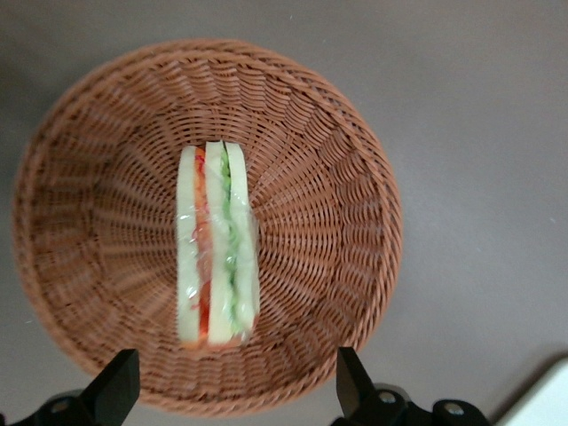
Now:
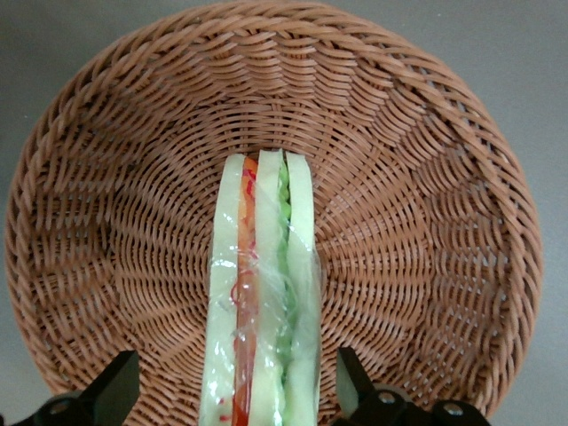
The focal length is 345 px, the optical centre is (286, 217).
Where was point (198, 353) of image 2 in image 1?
[172, 307]
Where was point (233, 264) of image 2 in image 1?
[193, 217]
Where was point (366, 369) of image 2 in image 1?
[303, 302]
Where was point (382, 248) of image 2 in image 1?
[301, 208]
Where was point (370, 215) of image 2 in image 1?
[290, 184]
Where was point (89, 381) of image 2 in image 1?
[86, 335]
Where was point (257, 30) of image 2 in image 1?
[195, 59]
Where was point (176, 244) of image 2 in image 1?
[147, 221]
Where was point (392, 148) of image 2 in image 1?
[301, 135]
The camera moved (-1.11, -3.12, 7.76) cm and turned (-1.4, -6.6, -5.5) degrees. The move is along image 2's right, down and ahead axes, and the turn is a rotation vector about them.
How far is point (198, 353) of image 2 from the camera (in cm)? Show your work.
In image 1: (172, 307)
Lens distortion: small
Without the rotation = (172, 307) rotated by (1.4, 6.6, 5.5) degrees = (208, 286)
Shift in y = 286 − 353 = -67 px
Pixels from centre = 286 − 217 = 69 px
Depth = (focal length × move down − pixels from centre × move ahead) ÷ shift = (345 × (-3.12) − 69 × 7.76) ÷ (-67) = (-1076.4 − 535.44) ÷ (-67) = -1611.84 ÷ (-67) = 24.1 cm
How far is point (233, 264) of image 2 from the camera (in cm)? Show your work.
In image 1: (193, 217)
Lens distortion: small
Without the rotation = (193, 217) rotated by (1.4, 6.6, 5.5) degrees = (235, 202)
Shift in y = 202 − 264 = -62 px
Pixels from centre = 202 − 217 = -15 px
Depth = (focal length × move down − pixels from centre × move ahead) ÷ shift = (345 × (-3.12) − (-15) × 7.76) ÷ (-62) = (-1076.4 − (-116.4)) ÷ (-62) = -960 ÷ (-62) = 15.5 cm
